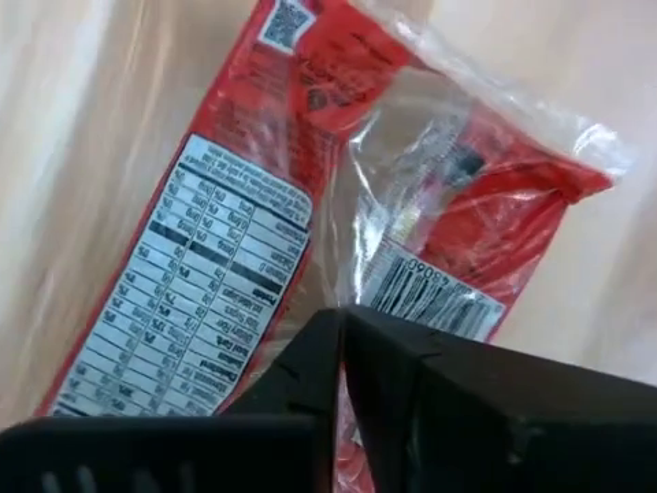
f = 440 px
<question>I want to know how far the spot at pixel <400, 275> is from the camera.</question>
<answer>124 mm</answer>
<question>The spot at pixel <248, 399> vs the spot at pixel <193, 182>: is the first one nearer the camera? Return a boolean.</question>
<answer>true</answer>
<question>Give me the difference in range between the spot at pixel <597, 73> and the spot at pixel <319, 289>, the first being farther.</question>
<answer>32 mm</answer>
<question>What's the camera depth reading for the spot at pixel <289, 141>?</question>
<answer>120 mm</answer>
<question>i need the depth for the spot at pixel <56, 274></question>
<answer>125 mm</answer>
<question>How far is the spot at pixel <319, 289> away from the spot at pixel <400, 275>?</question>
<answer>23 mm</answer>
